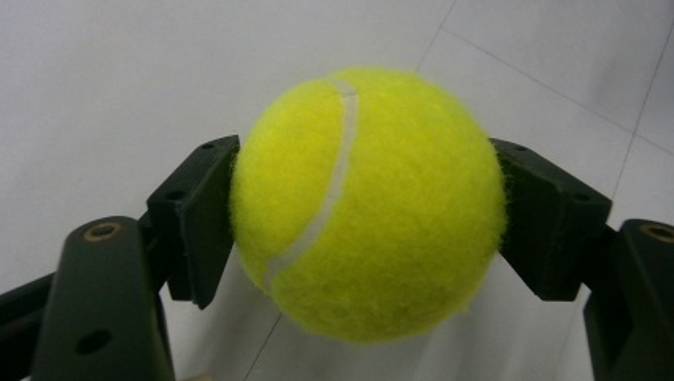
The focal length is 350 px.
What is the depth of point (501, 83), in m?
0.14
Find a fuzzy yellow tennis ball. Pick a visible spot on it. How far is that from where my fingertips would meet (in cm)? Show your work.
Where the fingertips would meet: at (352, 175), depth: about 10.8 cm
Fuzzy yellow tennis ball: at (367, 208), depth: about 6.0 cm
Forward = object depth - fingertip depth = 6.0 - 10.8 = -4.8 cm
Right of the fingertips: about 0.1 cm
Down from the fingertips: about 0.8 cm
Straight-line distance = sqrt(forward^2 + right^2 + down^2) = sqrt((-4.8)^2 + 0.1^2 + 0.8^2) = 4.9 cm
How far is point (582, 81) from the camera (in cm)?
14.8
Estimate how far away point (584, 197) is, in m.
0.07
